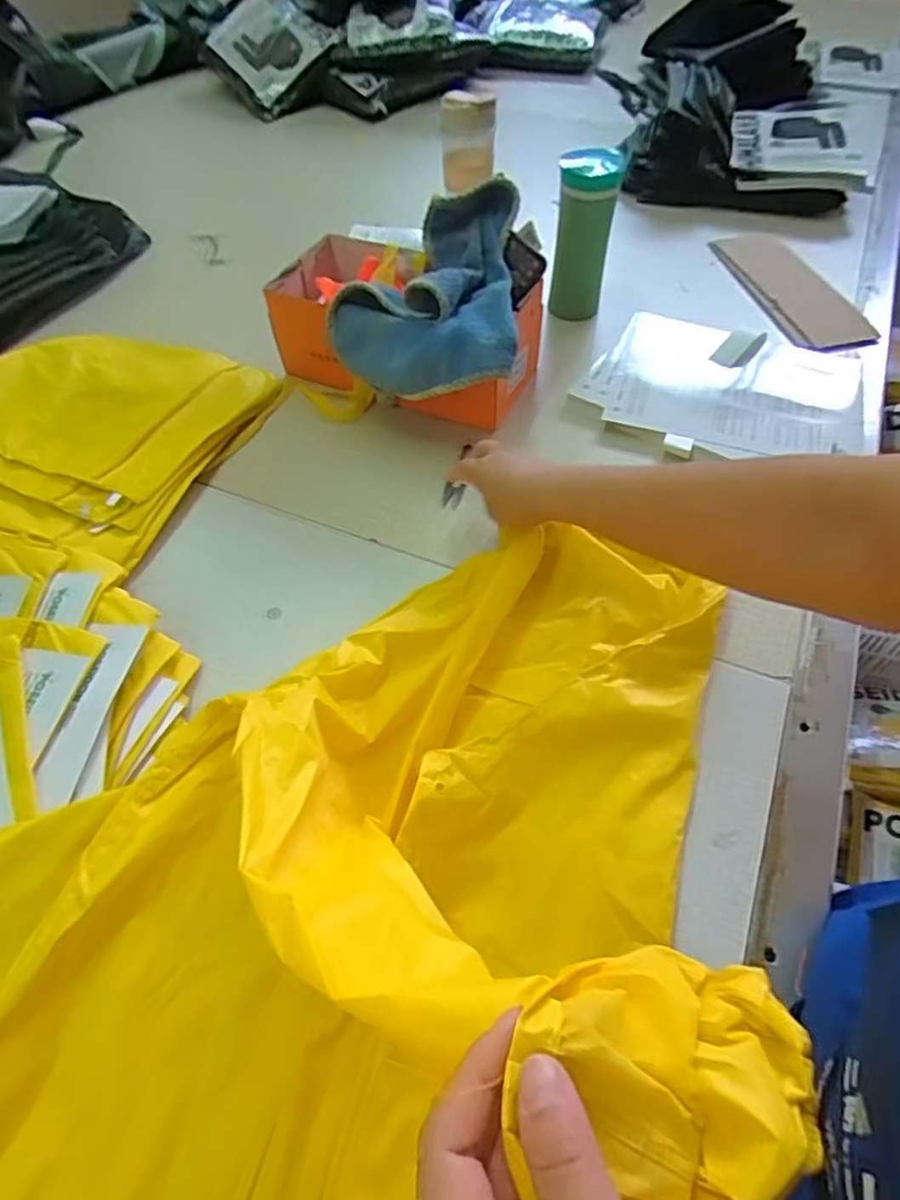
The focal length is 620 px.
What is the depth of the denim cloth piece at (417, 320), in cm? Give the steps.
Edge pixels: (434, 196), (434, 396)
Physical span ≈ 21.9 cm
Apparent span = 396 - 196 = 200 px
Depth = focal length · physical span / apparent span = 620 · 21.9 / 200 = 67.9 cm
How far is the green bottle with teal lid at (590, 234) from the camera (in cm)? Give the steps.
Edge pixels: (594, 147), (578, 322)
Physical span ≈ 23.1 cm
Apparent span = √((594 - 578)² + (322 - 147)²) = 176 px
Depth = focal length · physical span / apparent span = 620 · 23.1 / 176 = 81.4 cm
